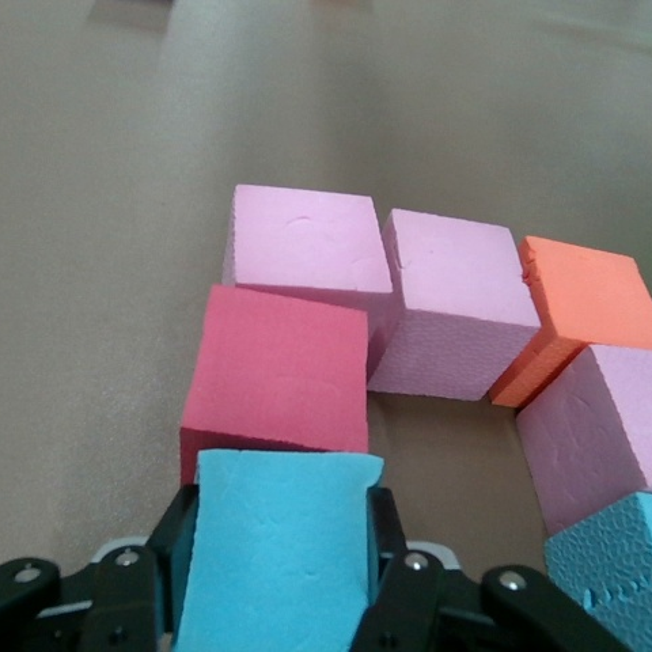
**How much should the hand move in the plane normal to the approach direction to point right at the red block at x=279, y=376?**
Left 0.002 meters; up 0.046 meters

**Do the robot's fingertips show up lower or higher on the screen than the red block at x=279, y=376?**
Lower

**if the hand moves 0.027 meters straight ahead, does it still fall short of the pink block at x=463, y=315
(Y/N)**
Y

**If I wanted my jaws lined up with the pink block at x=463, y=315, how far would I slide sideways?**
Right 0.068 meters

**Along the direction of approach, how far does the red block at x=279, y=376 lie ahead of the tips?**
0.013 meters

